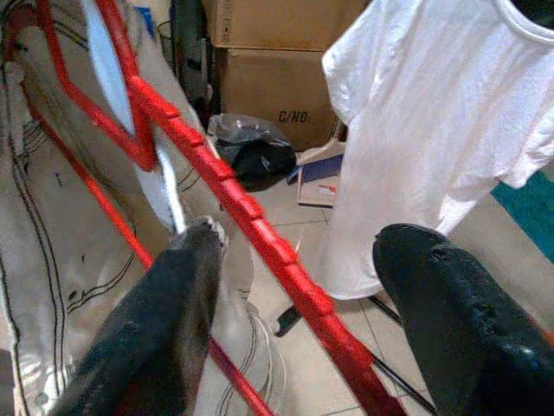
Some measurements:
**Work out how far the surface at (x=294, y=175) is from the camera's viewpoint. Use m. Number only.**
1.138

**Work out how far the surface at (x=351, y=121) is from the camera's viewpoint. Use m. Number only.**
0.529

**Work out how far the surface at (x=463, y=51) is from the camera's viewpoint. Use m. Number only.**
0.458

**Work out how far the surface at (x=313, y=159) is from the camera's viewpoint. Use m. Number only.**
1.122

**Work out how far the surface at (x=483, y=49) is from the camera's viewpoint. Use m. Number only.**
0.454

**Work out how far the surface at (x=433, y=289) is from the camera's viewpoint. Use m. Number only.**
0.072

